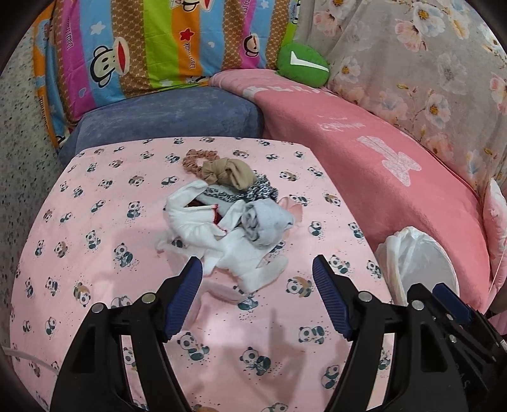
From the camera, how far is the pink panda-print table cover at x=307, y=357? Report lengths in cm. ~16.9 centimeters.
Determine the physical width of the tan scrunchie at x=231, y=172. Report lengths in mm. ~42 millimeters.
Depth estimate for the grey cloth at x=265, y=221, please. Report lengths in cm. ~23.4 centimeters.
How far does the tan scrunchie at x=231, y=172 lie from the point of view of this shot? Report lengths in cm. ~28.9 centimeters.
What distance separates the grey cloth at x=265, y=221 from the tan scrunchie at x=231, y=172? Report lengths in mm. ~101 millimeters.
